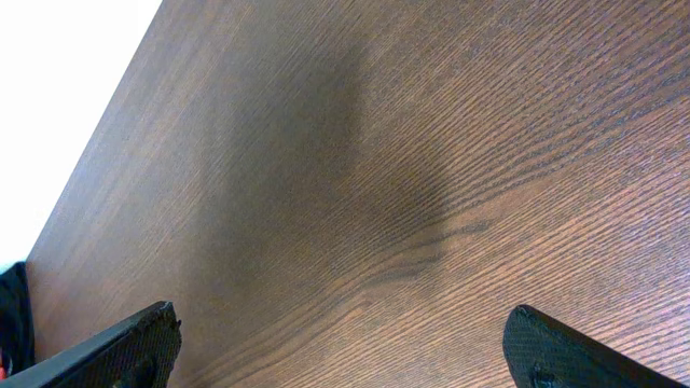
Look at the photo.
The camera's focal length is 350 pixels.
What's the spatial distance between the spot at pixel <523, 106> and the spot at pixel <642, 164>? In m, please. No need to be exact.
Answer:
0.06 m.
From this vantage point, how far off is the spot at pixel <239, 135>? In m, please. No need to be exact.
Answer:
0.33 m.
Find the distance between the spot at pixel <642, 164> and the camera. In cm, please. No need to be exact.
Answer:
16 cm.
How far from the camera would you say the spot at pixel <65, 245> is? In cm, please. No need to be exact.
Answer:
56 cm.
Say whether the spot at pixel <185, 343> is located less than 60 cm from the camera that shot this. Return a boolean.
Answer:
True
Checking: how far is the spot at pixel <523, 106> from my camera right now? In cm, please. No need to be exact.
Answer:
19 cm.
